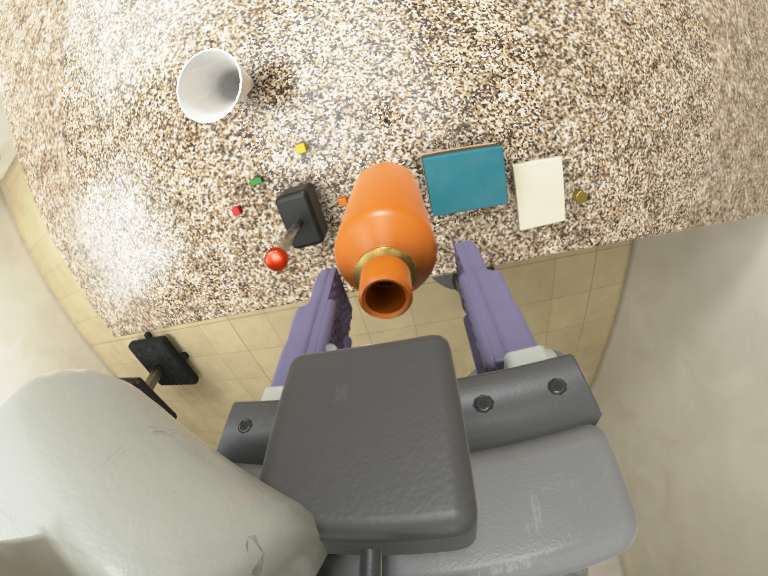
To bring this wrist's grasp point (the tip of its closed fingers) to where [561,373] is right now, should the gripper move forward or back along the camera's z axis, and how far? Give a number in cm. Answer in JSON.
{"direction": "back", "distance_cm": 9.4}

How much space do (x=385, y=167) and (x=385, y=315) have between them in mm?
113

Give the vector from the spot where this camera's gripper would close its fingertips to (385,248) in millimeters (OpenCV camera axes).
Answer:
(-7, -10, -36)

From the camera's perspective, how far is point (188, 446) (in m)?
0.03

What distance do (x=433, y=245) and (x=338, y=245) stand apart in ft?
0.14

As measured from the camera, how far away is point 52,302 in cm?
182.7

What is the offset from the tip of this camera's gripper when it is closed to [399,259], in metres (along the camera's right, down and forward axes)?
(-0.002, -0.006, -0.035)

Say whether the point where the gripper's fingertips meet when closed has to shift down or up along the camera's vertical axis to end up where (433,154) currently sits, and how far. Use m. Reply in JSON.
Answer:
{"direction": "up", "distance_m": 0.205}

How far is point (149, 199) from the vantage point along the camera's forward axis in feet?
1.69

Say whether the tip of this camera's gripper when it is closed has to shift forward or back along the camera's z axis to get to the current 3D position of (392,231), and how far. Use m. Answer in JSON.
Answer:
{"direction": "back", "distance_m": 0.031}

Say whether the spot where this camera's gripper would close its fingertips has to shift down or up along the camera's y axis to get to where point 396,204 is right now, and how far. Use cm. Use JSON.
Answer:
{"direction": "up", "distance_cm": 3.1}

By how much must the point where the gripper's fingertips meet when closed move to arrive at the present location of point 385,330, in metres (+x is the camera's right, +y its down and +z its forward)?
(0.001, 0.271, 1.795)

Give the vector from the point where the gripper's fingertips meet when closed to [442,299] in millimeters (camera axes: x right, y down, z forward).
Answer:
(333, 72, 1649)

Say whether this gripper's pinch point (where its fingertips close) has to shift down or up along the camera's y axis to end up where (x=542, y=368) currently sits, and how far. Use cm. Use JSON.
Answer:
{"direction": "down", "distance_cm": 2.4}

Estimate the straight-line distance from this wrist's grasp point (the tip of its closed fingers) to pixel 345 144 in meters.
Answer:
0.40

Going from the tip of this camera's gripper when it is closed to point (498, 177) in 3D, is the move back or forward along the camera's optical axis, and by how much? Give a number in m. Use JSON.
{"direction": "forward", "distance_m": 0.300}

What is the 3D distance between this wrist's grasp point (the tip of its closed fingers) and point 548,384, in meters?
0.10

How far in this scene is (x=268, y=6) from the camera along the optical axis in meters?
0.33

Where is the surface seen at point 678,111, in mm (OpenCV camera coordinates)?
(615, -368, 370)

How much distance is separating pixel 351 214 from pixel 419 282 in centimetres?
4.4
